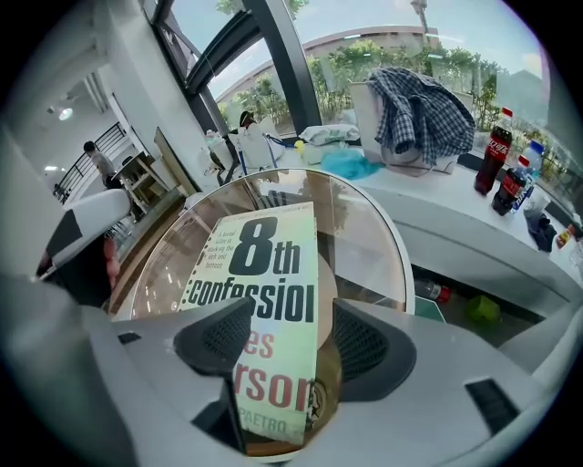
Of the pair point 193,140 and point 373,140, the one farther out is point 193,140.
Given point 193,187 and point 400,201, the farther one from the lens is point 193,187.
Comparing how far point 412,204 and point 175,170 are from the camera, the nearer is point 412,204.
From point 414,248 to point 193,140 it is 59.0 inches.
